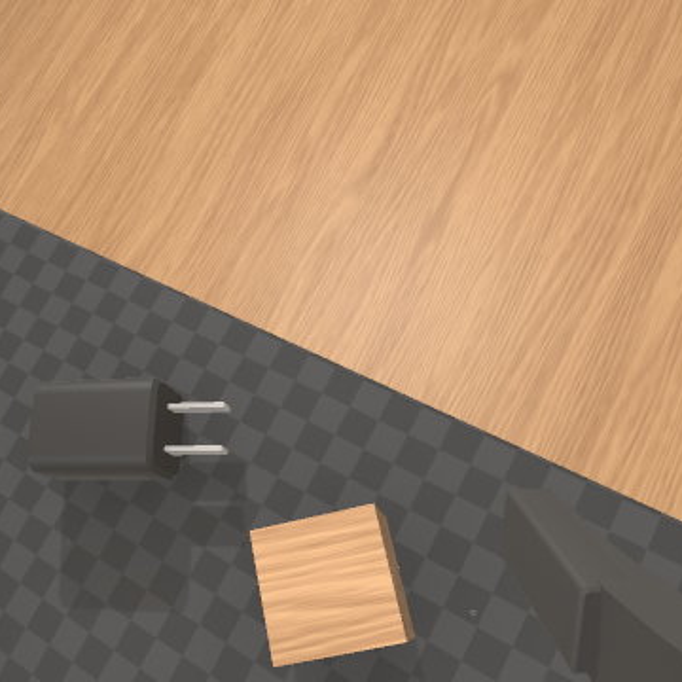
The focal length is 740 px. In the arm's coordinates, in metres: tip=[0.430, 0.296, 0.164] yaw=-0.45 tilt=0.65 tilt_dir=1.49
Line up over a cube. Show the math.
Cube: at (330, 586)
Spot straight below the gripper: (268, 555)
Offset right in the picture ≈ 0.016 m
Offset up in the picture ≈ -0.007 m
Picture right, in the arm's axes = (cos(yaw), sin(yaw)) = (cos(-0.45), sin(-0.45)) = (0.900, -0.435)
Picture up, in the arm's axes = (-sin(yaw), cos(yaw)) = (0.435, 0.900)
Move = offset right · picture right + offset up · picture up = 0.016 · (0.900, -0.435) + (-0.007) · (0.435, 0.900) = (0.011, -0.013) m
Goal = tip + move = (0.430, 0.296) + (0.011, -0.013) = (0.441, 0.283) m
Length of the move = √(0.011² + (-0.013)²) = 0.017 m
Lined up to begin with (within 0.02 m)? 0.017 < 0.02, so yes
